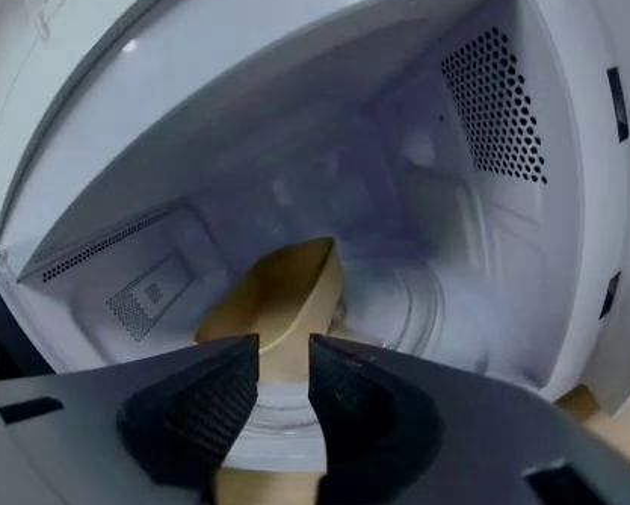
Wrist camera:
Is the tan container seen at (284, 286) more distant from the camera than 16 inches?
No
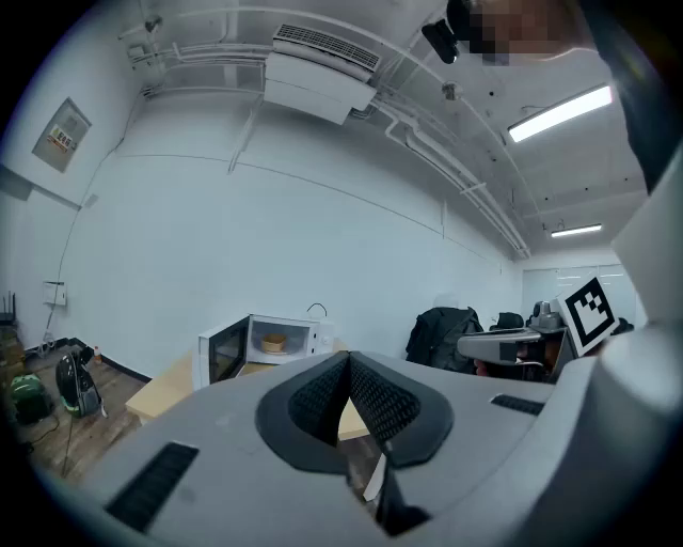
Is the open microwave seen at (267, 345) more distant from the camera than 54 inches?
No
